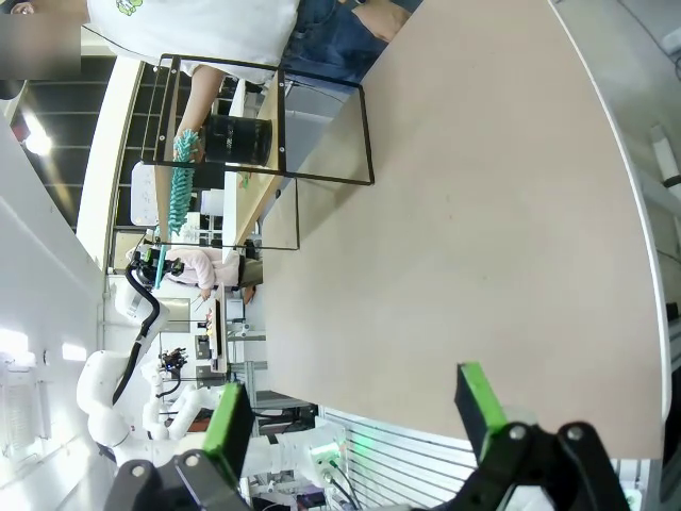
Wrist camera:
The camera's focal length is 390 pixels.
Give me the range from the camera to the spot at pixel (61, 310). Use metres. About 3.395 m
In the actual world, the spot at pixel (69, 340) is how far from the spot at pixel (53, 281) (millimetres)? About 804 mm
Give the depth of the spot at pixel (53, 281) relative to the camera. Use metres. About 3.216 m
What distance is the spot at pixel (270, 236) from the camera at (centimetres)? About 124.0 cm
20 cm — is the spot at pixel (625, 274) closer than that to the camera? No
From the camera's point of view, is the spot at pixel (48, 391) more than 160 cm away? Yes
